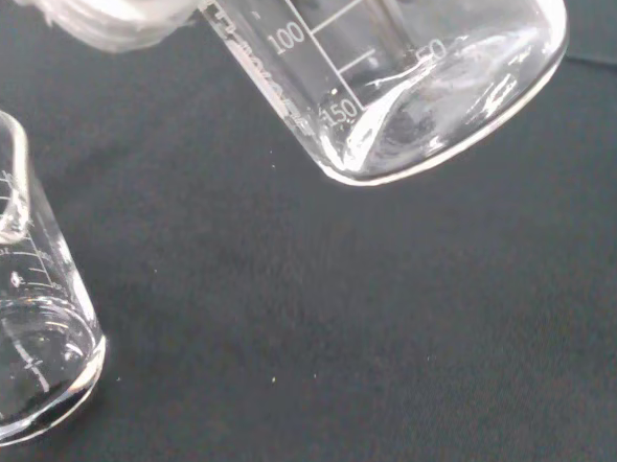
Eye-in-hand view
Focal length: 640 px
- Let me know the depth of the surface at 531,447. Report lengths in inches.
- 8.4 inches
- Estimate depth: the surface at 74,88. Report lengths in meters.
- 0.412 meters
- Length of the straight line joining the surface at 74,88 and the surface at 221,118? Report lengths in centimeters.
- 10.7 centimeters
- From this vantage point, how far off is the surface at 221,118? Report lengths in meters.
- 0.378 meters
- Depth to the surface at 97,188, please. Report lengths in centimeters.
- 33.1 centimeters
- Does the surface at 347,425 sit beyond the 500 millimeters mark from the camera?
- no
